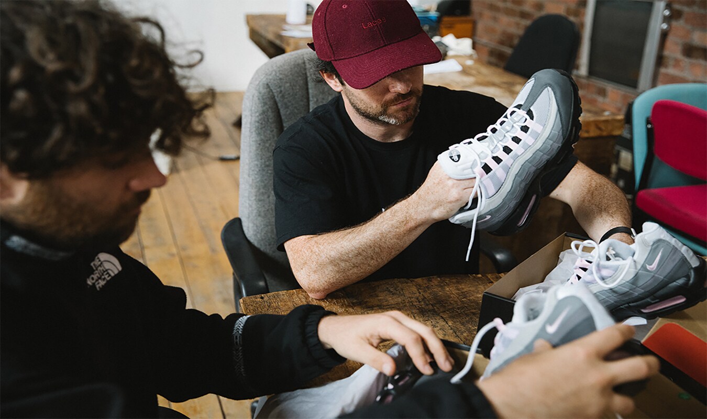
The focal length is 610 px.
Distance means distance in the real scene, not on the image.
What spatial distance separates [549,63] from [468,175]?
2214 millimetres

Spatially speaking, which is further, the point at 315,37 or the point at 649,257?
the point at 315,37

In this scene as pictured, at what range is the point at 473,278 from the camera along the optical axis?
3.70ft

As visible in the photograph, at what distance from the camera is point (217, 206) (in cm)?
324

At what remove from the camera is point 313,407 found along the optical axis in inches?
30.7

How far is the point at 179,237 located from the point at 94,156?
2340mm

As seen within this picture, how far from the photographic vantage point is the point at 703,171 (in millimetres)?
1922

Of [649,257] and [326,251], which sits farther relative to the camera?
[326,251]

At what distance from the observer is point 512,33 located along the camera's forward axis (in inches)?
182

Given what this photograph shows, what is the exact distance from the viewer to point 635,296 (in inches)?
34.9

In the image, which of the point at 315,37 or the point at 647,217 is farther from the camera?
the point at 647,217

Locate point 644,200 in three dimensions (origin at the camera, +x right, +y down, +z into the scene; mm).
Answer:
(978, -29, 2041)

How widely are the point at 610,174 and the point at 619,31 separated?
5.79ft

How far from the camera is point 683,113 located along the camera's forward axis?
1824mm

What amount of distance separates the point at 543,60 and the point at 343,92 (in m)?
2.01

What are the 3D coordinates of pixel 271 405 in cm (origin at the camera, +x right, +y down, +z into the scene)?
(-11, 26, 81)

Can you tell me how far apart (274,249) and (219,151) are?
2656mm

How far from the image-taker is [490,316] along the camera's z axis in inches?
33.3

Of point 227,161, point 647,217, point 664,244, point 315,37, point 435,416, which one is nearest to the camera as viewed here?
point 435,416

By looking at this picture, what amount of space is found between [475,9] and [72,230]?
5017 mm

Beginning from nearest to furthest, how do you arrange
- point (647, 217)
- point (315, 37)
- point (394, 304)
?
1. point (394, 304)
2. point (315, 37)
3. point (647, 217)

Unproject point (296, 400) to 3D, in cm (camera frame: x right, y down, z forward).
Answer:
(-7, 25, 80)

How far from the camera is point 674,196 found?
201cm
